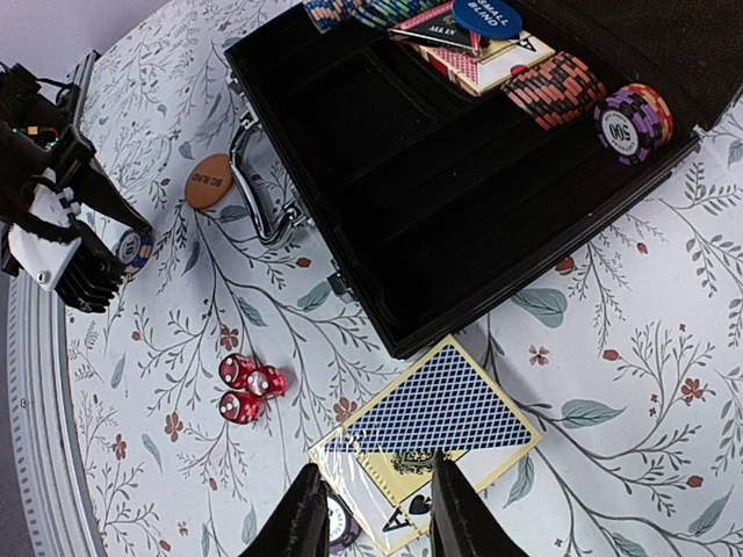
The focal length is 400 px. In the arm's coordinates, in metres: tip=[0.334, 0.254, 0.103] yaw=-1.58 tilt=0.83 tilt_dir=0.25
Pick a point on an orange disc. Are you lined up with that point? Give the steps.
Orange disc: pixel (210, 180)
Spot straight below the gripper: (424, 451)
Error right in the image ≈ -0.154 m
Error up in the image ≈ 0.184 m
Image right, in the arm's axes = (cos(yaw), sin(yaw)) = (cos(-1.58), sin(-1.58)) = (-0.009, -1.000)
Image up, in the arm's axes = (-sin(yaw), cos(yaw)) = (1.000, -0.009)
Move = error right × image right + error up × image up = -0.154 × (-0.009, -1.000) + 0.184 × (1.000, -0.009) = (0.185, 0.152) m
New position = tip + move = (0.334, 0.254) + (0.185, 0.152) = (0.519, 0.406) m
Distance to move = √(0.185² + 0.152²) = 0.239 m
Lined up (within 0.02 m)? 0.239 ≥ 0.02, so no
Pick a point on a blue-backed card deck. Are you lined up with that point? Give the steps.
Blue-backed card deck: pixel (445, 406)
Spot straight below the gripper: (424, 451)
Error right in the image ≈ 0.010 m
Error up in the image ≈ 0.020 m
Image right, in the arm's axes = (cos(yaw), sin(yaw)) = (cos(-1.58), sin(-1.58)) = (-0.009, -1.000)
Image up, in the arm's axes = (-sin(yaw), cos(yaw)) = (1.000, -0.009)
Move = error right × image right + error up × image up = 0.010 × (-0.009, -1.000) + 0.020 × (1.000, -0.009) = (0.020, -0.010) m
New position = tip + move = (0.334, 0.254) + (0.020, -0.010) = (0.354, 0.244) m
Distance to move = √(0.020² + (-0.010)²) = 0.022 m
Lined up (within 0.02 m)? 0.022 ≥ 0.02, so no
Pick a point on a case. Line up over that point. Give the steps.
Case: pixel (442, 200)
Spot straight below the gripper: (424, 451)
Error right in the image ≈ 0.017 m
Error up in the image ≈ 0.119 m
Image right, in the arm's axes = (cos(yaw), sin(yaw)) = (cos(-1.58), sin(-1.58)) = (-0.009, -1.000)
Image up, in the arm's axes = (-sin(yaw), cos(yaw)) = (1.000, -0.009)
Move = error right × image right + error up × image up = 0.017 × (-0.009, -1.000) + 0.119 × (1.000, -0.009) = (0.119, -0.018) m
New position = tip + move = (0.334, 0.254) + (0.119, -0.018) = (0.453, 0.236) m
Distance to move = √(0.119² + (-0.018)²) = 0.120 m
Lined up before moving (within 0.02 m)? 0.120 ≥ 0.02, so no
